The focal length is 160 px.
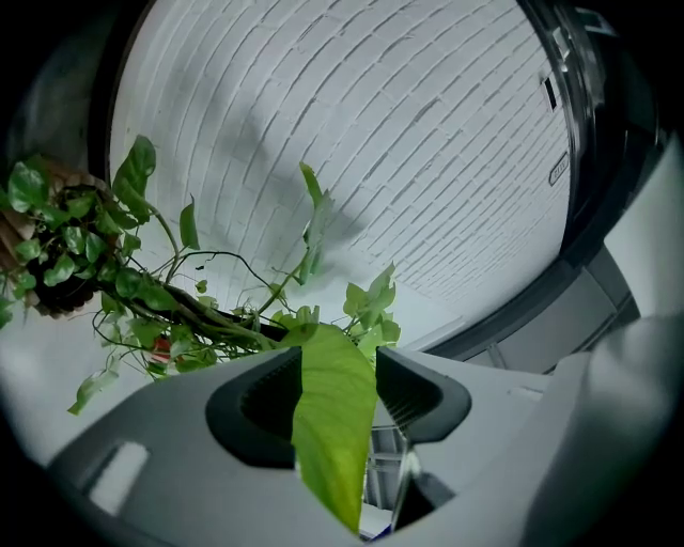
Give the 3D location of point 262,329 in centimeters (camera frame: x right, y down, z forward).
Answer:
(-22.6, 16.7, 41.8)

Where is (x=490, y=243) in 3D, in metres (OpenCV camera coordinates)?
(0.827, -0.156, 0.714)

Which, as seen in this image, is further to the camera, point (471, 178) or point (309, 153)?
point (471, 178)

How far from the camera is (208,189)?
39.9cm

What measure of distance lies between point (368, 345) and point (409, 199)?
20.00 inches

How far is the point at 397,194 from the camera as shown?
19.98 inches

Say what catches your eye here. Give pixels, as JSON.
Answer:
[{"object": "leaf", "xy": [330, 426]}]

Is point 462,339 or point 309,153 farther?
point 462,339

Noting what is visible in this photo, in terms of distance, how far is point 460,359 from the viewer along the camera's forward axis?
1.67 metres

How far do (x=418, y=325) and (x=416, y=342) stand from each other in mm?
455

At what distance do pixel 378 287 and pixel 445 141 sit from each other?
0.53 m

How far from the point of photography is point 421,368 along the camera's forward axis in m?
0.07

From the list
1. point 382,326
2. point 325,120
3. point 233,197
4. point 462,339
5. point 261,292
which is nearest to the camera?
point 325,120

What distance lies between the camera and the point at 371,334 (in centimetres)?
45.1

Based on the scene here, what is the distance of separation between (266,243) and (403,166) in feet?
1.78

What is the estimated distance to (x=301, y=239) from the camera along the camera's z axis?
584 mm

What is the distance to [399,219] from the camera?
57.5 cm

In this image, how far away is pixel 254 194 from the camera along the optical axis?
0.45m
